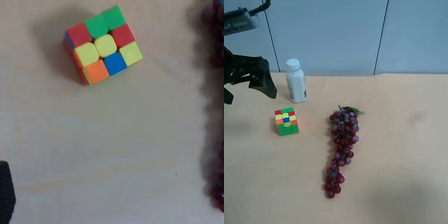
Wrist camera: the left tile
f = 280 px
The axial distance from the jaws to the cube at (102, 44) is 16.8 centimetres.
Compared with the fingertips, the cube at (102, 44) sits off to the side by 1.6 centimetres left.
